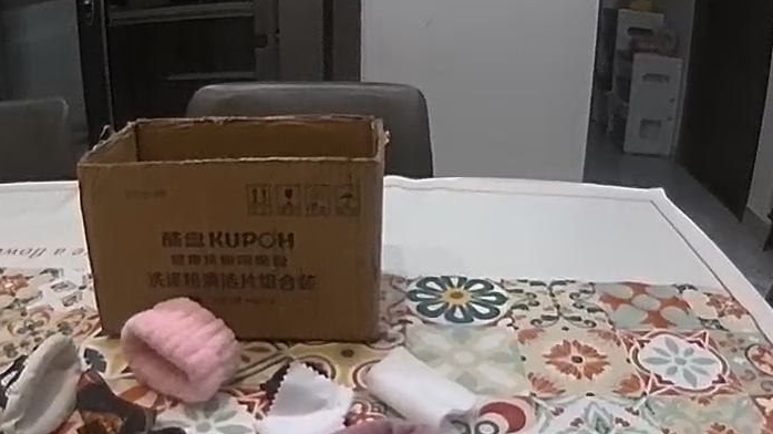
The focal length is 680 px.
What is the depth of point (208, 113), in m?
0.97
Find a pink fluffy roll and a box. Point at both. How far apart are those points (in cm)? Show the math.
Pink fluffy roll: at (184, 351), depth ≈ 45.5 cm
Box: at (257, 221), depth ≈ 49.2 cm
Offset in the image plane ≈ 10.3 cm
Depth offset = 49.2 − 45.5 = 3.7 cm
Distance = √(offset in the image plane² + depth offset²) = √(10.3² + 3.7²) = 10.9 cm
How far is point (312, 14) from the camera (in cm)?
170.7
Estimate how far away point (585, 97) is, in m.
1.64
